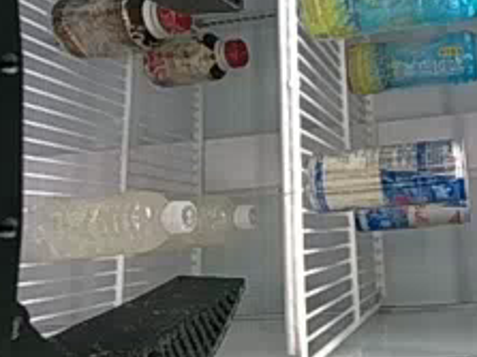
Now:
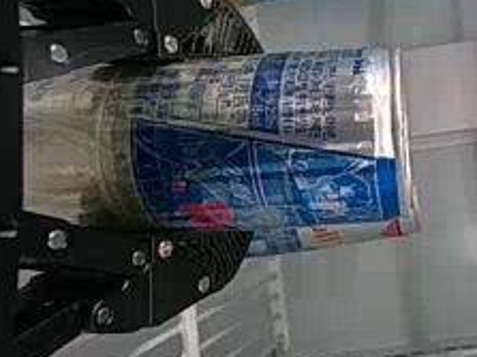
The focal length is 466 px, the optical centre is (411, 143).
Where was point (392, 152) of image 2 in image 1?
[462, 176]
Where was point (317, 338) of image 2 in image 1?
[402, 293]
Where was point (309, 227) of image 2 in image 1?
[433, 202]
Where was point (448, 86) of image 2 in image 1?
out of view
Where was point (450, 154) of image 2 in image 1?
out of view
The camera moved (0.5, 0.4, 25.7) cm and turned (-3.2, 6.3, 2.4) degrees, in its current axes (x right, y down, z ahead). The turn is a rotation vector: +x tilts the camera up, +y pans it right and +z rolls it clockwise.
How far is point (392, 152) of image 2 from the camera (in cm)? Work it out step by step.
Match in image 1: (462, 176)
Lens distortion: small
With the camera's turn undone = (462, 176) rotated by (3.2, -6.3, -2.4) degrees = (411, 149)
Shift in x = 411 - 392 = 19 px
Pixels from centre = 411 - 411 = 0 px
Depth = (focal length × move right - pixels from centre × move ahead) / shift = (466 × 0.5 - 0 × 25.7) / 19 = (233 - 0) / 19 = 233 / 19 = 12.3 cm
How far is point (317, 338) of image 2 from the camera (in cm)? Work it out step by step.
Match in image 1: (402, 293)
Lens distortion: small
With the camera's turn undone = (402, 293) rotated by (3.2, -6.3, -2.4) degrees = (357, 267)
Shift in y = 267 - 338 = -71 px
Pixels from centre = 267 - 143 = 124 px
Depth = (focal length × move down - pixels from centre × move ahead) / shift = (466 × 0.4 - 124 × 25.7) / (-71) = (186.4 - 3186.8) / (-71) = -3000.4 / (-71) = 42.3 cm
